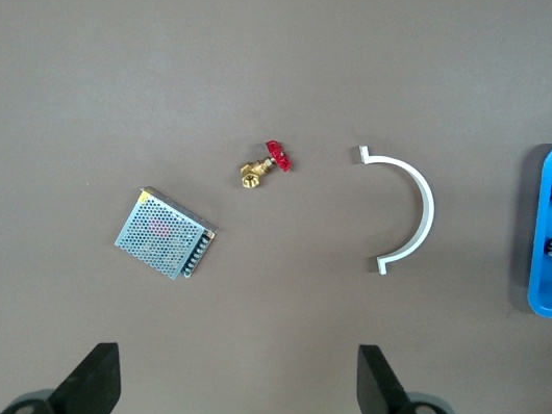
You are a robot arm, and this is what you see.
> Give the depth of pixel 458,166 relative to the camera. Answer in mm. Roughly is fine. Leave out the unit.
614
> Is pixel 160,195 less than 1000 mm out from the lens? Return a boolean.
true
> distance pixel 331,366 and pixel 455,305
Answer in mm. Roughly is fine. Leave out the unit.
225
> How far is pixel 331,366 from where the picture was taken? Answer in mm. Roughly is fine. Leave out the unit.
673
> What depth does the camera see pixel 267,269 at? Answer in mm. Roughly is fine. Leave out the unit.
649
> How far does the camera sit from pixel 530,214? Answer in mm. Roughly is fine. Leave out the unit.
622
